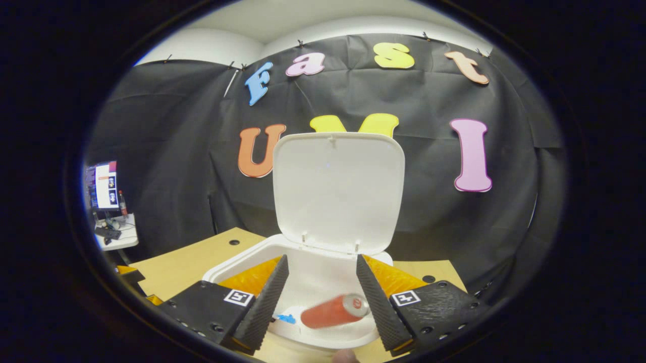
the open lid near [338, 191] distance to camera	0.216 metres.
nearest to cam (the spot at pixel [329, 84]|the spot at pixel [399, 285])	The spot at pixel [399, 285].
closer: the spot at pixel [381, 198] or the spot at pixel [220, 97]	The spot at pixel [381, 198].
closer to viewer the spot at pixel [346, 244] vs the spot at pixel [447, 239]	The spot at pixel [346, 244].
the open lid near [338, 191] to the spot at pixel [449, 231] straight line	0.528 metres.
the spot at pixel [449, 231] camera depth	0.446 metres.
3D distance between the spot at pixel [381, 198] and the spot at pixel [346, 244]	0.097 metres.
